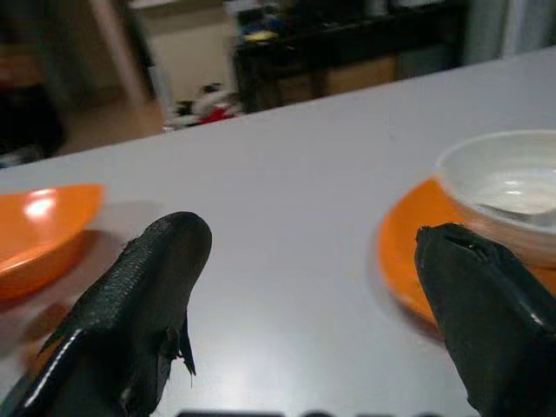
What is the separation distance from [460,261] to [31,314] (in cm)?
36.9

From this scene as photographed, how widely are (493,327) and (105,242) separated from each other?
16.09 inches

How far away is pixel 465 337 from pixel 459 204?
0.616 feet

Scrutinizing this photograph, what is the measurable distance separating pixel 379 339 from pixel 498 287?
188mm

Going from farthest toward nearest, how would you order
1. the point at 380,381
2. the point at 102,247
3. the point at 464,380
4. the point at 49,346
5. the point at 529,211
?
the point at 102,247 > the point at 529,211 > the point at 380,381 > the point at 464,380 > the point at 49,346

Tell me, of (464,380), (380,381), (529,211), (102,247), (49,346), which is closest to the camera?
(49,346)

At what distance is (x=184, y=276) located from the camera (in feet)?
0.276

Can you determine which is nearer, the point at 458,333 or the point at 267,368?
the point at 458,333

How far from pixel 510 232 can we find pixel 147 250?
22.4 centimetres

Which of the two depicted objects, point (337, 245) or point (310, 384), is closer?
point (310, 384)

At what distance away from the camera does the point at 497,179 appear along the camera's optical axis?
0.313 meters

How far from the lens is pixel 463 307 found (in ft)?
0.259

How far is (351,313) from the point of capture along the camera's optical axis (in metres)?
0.260

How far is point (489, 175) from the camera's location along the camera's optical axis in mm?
314

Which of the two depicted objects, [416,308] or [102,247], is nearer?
[416,308]

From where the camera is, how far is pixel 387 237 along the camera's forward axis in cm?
28.8

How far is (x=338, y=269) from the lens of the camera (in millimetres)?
299

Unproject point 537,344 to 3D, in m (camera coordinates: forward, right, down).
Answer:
(0.060, 0.044, 0.023)

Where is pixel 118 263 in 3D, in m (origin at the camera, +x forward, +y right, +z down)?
(0.071, -0.033, 0.011)

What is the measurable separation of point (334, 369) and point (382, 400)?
34 millimetres

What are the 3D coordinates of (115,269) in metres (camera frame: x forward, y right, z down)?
(0.069, -0.032, 0.012)

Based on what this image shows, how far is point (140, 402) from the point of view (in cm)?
6.6

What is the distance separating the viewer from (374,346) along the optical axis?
0.236 m
